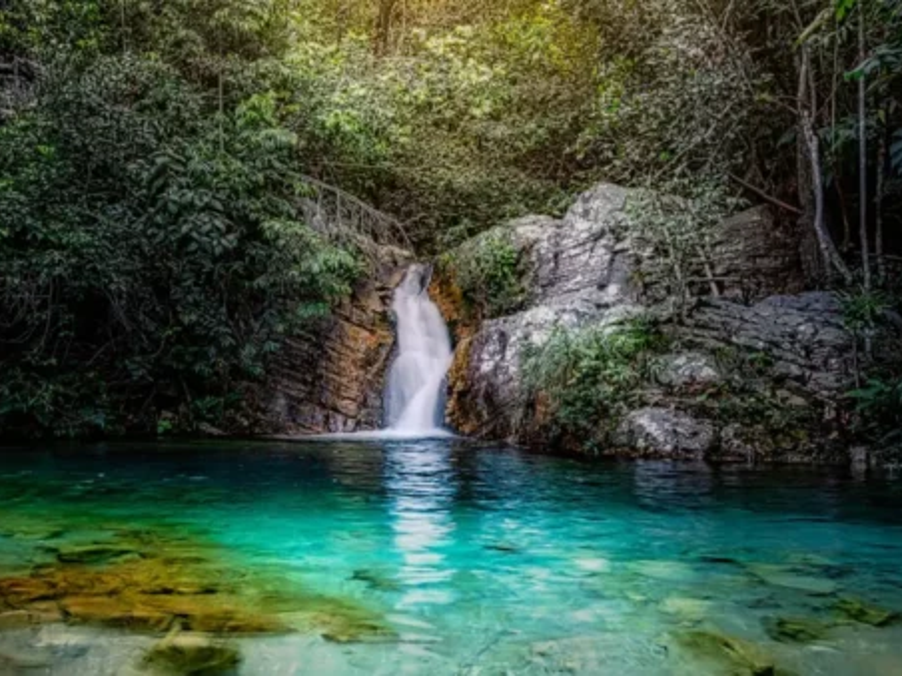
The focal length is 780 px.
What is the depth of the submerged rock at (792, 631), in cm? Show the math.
Edges: (764, 624), (829, 627)
Physical size ≈ 26.3 cm
Apparent size = √((829 − 764)² + (627 − 624)²) = 65 px
Distance = focal length × physical size / apparent size = 780 × 26.3 / 65 = 315.6 cm
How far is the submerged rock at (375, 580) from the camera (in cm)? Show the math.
Edges: (352, 571), (400, 590)
Physical size ≈ 25.7 cm
Apparent size = √((400 − 352)² + (590 − 571)²) = 52 px
Distance = focal length × physical size / apparent size = 780 × 25.7 / 52 = 385.5 cm
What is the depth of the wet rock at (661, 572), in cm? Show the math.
Edges: (629, 568), (693, 571)
Physical size ≈ 34.0 cm
Apparent size = √((693 − 629)² + (571 − 568)²) = 64 px
Distance = focal length × physical size / apparent size = 780 × 34.0 / 64 = 414.4 cm
